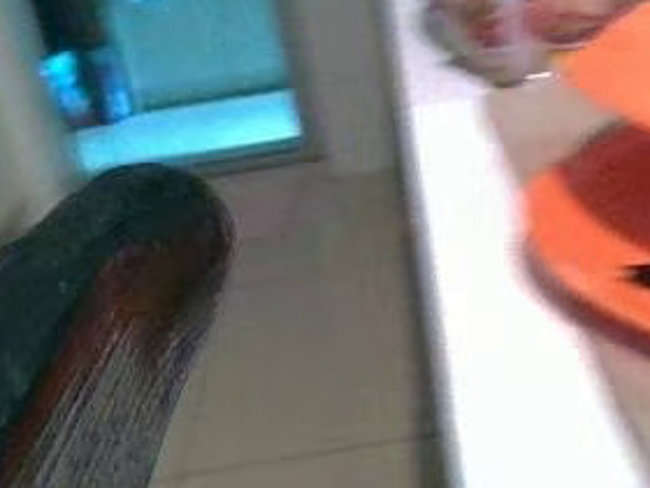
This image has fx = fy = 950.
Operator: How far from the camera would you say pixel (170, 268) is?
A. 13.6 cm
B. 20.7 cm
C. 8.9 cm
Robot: C. 8.9 cm
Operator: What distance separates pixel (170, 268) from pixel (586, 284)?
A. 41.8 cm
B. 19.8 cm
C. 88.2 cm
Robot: B. 19.8 cm
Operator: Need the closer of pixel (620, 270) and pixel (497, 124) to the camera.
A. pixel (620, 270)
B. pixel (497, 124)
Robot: A. pixel (620, 270)
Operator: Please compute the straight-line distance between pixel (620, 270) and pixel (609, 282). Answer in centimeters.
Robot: 1.0 cm
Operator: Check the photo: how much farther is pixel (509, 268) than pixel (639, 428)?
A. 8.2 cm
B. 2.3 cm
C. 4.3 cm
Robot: A. 8.2 cm
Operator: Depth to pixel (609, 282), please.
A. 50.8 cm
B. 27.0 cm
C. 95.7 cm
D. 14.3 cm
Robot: B. 27.0 cm
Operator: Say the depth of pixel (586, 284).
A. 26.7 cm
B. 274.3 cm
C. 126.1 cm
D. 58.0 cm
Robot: A. 26.7 cm
